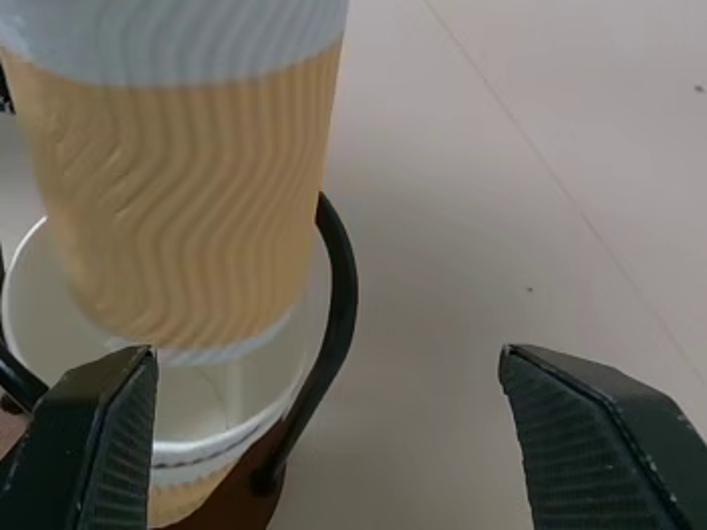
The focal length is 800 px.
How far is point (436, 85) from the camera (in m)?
0.42
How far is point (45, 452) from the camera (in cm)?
7.2
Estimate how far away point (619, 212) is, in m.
0.39
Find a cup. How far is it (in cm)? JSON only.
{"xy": [170, 71], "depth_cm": 12.9}
